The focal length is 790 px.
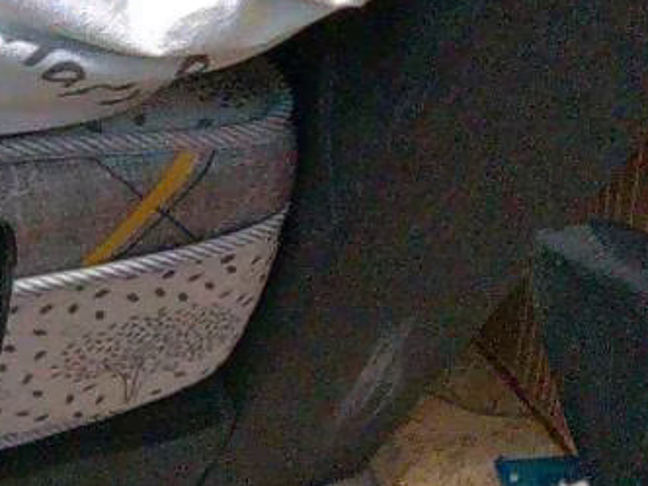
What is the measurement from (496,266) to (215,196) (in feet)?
0.712

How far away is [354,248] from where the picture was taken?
438mm

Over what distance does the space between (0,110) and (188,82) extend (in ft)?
0.371

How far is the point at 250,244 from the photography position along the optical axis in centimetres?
42.8

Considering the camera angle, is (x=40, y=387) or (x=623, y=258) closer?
(x=623, y=258)

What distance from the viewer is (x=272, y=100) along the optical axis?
1.327ft

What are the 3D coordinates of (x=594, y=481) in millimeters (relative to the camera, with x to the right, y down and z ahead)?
(29, 26, 95)

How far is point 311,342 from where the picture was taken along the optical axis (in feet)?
1.655

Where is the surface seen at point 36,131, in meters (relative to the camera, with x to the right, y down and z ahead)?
(-0.122, -0.047, 0.323)

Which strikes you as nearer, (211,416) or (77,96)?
(77,96)

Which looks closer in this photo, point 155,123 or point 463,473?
point 155,123

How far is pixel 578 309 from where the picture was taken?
9.6 cm

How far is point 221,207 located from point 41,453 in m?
0.212

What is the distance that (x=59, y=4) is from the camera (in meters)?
0.267

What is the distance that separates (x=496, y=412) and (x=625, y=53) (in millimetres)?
469

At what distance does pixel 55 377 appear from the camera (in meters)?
0.423

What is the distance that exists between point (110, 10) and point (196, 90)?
110 mm

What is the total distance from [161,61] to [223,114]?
0.095 meters

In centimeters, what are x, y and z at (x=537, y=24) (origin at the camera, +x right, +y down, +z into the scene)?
(9.0, -9.4, 35.3)

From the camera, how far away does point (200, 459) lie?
0.586 m

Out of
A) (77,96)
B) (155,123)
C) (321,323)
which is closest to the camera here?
(77,96)

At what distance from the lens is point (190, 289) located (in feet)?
1.398

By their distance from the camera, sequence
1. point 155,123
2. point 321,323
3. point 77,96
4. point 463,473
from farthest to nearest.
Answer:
point 463,473, point 321,323, point 155,123, point 77,96
